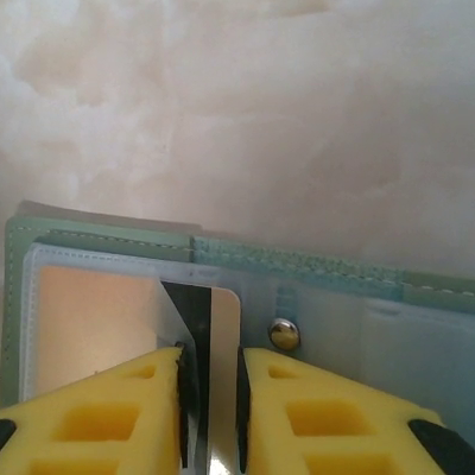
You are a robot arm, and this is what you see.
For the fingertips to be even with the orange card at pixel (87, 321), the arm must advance 2 centimeters.
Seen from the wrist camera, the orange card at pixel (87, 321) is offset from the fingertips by 3 centimeters left.
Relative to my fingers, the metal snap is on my right.
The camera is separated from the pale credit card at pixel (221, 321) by 10 centimeters.
